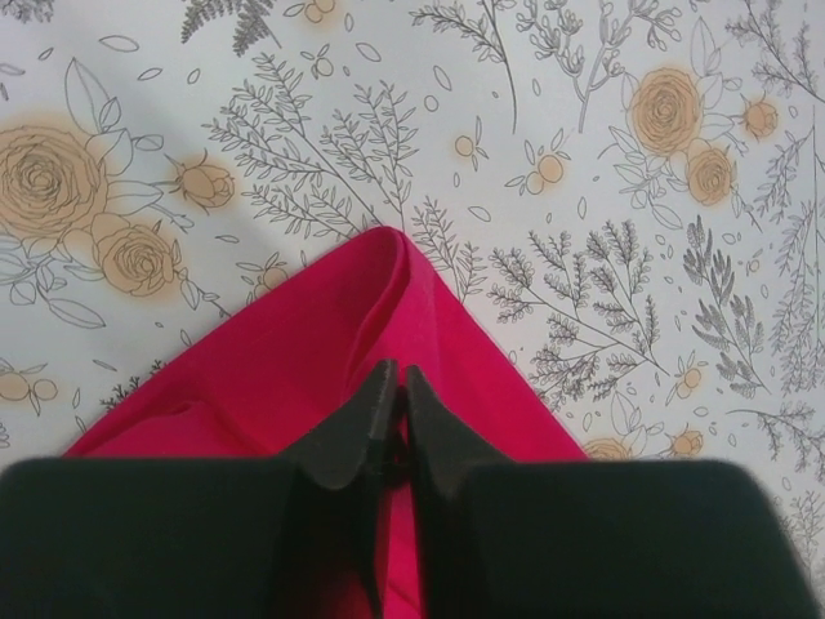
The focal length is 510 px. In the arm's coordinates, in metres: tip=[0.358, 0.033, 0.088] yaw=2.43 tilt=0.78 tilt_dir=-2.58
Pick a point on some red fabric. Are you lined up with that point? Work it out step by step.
Red fabric: pixel (264, 377)
Going straight down, the gripper lands at: (356, 336)
Offset right in the picture ≈ -0.037 m
Offset up in the picture ≈ -0.016 m
Picture right, in the arm's axes = (cos(yaw), sin(yaw)) = (cos(2.43), sin(2.43)) = (-0.757, 0.653)
Picture up, in the arm's axes = (-sin(yaw), cos(yaw)) = (-0.653, -0.757)
Move = offset right * picture right + offset up * picture up = -0.037 * (-0.757, 0.653) + (-0.016) * (-0.653, -0.757) = (0.038, -0.012) m
New position = tip + move = (0.358, 0.033) + (0.038, -0.012) = (0.396, 0.021) m
Distance to move = sqrt(0.038^2 + (-0.012)^2) = 0.040 m
Lined up (within 0.02 m)? 0.040 >= 0.02, so no
